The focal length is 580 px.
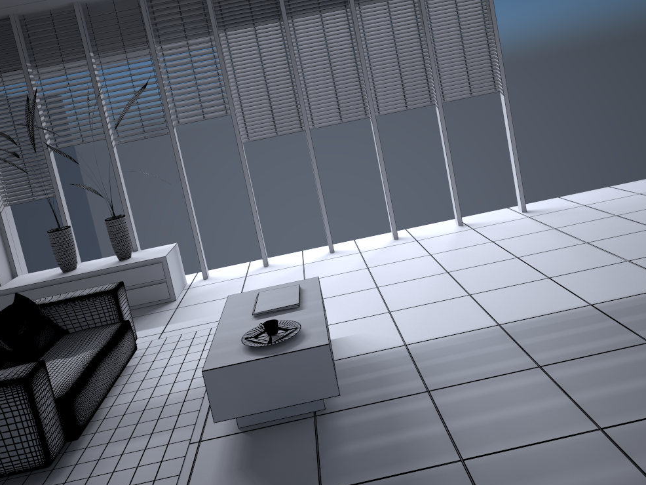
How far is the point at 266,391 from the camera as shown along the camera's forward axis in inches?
118

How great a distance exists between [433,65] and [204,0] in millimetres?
2481

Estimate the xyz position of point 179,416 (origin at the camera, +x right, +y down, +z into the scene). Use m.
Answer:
(-0.81, 0.98, 3.41)

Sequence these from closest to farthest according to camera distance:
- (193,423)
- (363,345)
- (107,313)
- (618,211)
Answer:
(193,423), (363,345), (107,313), (618,211)

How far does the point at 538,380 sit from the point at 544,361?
201 mm

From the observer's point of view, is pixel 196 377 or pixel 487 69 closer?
pixel 196 377

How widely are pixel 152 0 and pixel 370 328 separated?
4.07 m

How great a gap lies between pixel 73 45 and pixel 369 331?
4454 millimetres

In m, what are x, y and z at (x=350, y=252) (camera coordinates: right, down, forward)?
(0.29, 0.10, 6.16)

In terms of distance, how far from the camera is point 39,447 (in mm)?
3007

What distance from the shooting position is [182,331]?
480 cm

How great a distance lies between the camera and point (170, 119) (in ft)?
19.3

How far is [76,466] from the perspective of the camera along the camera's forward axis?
10.2 feet

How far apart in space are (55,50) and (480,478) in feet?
18.3

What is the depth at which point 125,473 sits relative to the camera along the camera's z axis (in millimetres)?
2958

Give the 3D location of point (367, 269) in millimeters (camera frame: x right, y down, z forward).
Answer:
(412, 242, 5436)

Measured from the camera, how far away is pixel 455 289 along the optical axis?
176 inches

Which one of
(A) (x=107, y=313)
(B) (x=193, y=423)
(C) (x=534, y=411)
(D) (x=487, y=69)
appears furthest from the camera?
(D) (x=487, y=69)

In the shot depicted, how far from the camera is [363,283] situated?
16.6 feet

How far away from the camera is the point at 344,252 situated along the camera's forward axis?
6206mm

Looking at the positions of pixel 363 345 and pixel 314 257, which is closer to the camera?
pixel 363 345

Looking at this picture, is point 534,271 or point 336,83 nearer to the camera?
point 534,271

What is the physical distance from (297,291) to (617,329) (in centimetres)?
190
